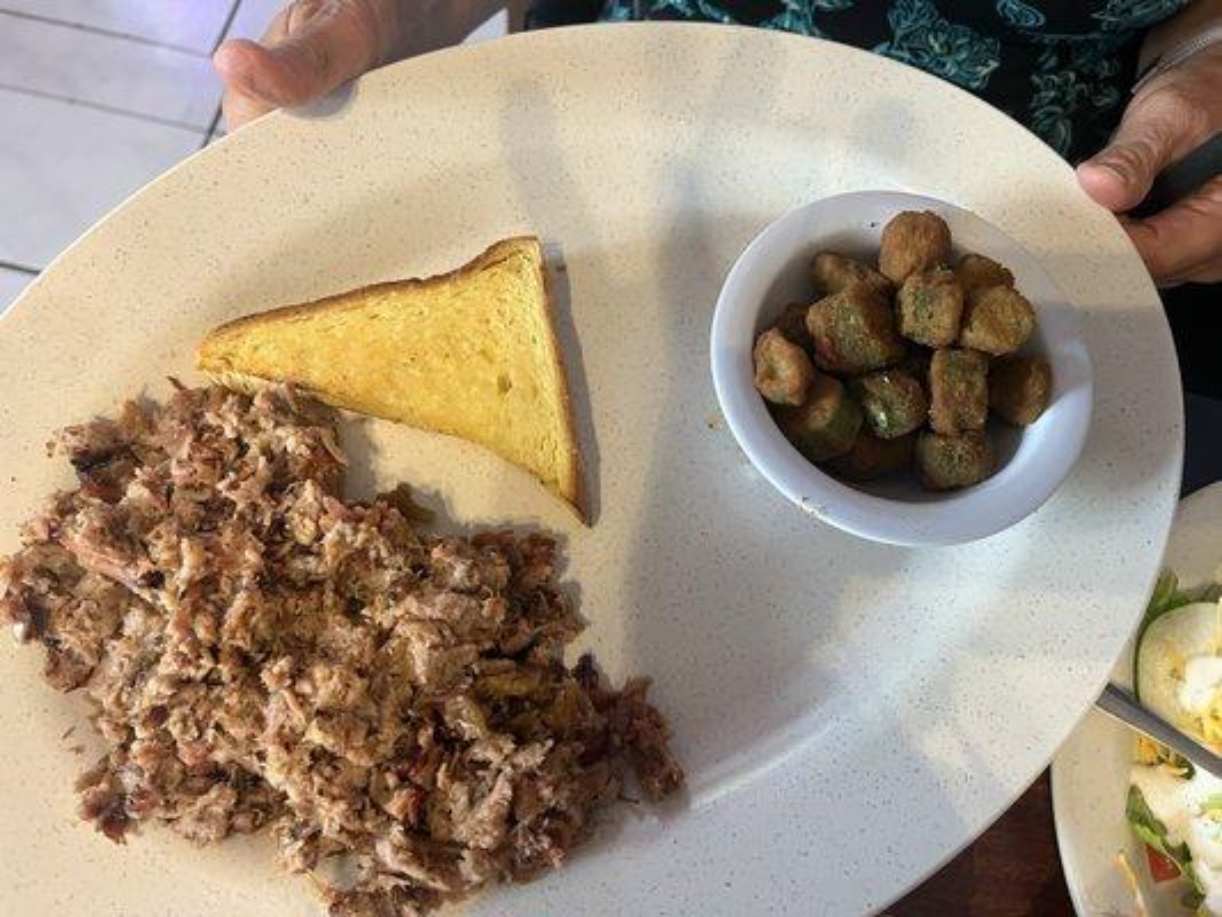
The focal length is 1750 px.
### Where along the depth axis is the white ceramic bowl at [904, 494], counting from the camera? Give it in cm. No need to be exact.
49 centimeters

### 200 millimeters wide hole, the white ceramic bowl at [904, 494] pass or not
yes

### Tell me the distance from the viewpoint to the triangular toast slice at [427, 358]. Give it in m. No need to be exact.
0.52 meters

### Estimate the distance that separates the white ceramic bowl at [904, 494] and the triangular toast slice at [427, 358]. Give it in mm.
146 millimeters

